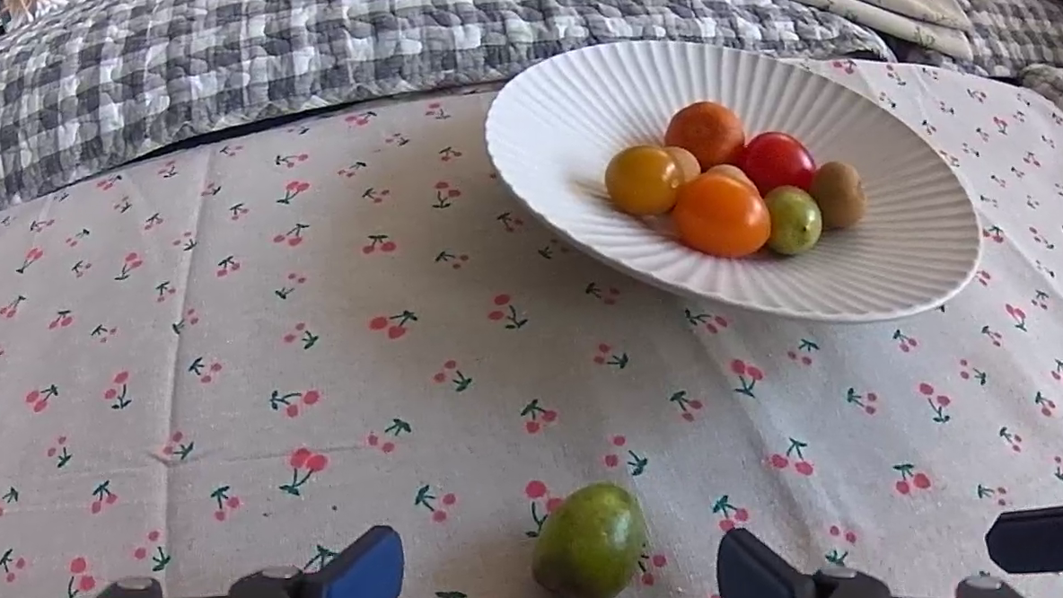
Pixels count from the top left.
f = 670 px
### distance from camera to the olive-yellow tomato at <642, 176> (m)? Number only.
0.246

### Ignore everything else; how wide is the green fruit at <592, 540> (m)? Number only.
0.026

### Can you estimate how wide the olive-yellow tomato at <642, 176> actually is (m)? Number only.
0.030

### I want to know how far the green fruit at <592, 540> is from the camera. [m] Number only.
0.165

